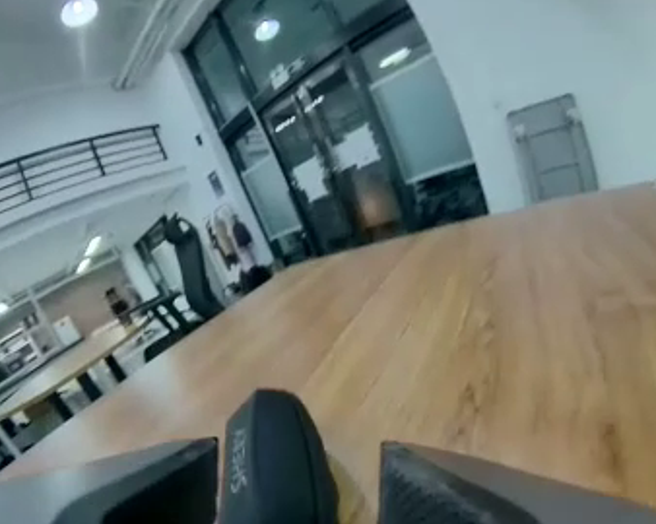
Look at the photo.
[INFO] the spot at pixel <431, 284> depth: 0.4 m
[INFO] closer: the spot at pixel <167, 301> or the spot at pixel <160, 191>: the spot at pixel <167, 301>
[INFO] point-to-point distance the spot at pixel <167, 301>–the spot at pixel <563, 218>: 1.5 m
